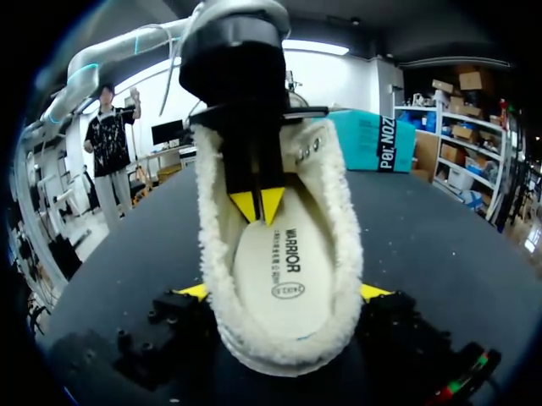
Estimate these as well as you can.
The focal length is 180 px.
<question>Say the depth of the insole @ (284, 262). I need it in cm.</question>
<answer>10.6 centimeters</answer>
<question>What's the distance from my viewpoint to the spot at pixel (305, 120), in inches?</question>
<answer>5.5 inches</answer>
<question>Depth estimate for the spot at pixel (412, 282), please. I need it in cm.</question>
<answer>10.6 centimeters</answer>
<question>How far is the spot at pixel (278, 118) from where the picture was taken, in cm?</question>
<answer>12.6 centimeters</answer>
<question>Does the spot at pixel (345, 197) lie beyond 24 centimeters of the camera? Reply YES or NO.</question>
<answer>NO</answer>
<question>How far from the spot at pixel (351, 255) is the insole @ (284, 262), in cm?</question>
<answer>4.4 centimeters</answer>
